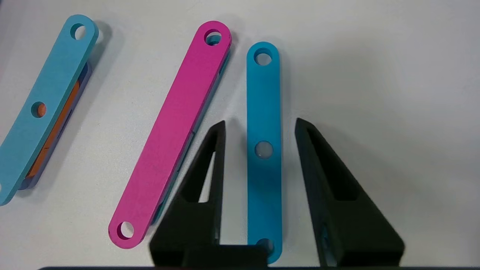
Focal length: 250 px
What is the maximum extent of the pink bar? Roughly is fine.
About 5 inches.
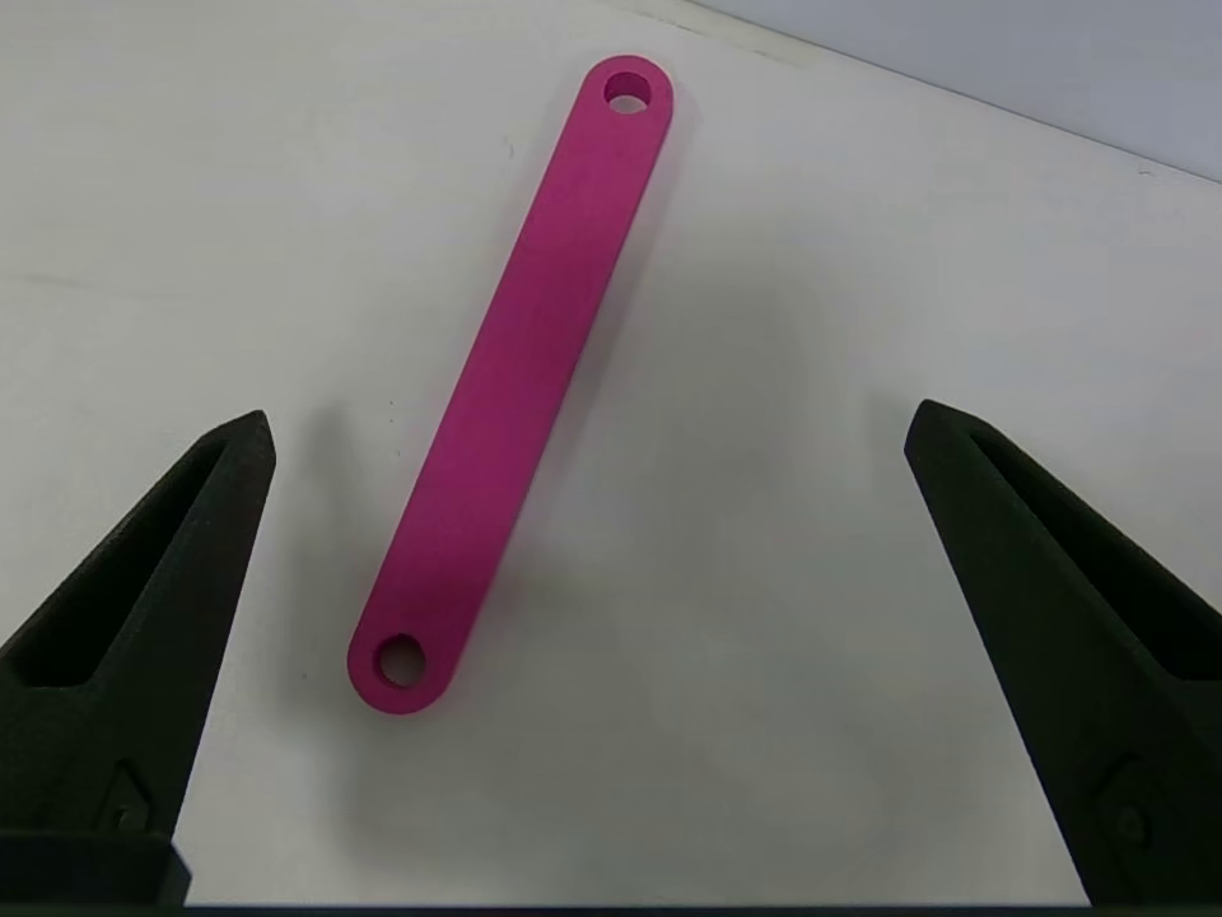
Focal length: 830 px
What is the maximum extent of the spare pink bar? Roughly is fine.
About 5 inches.
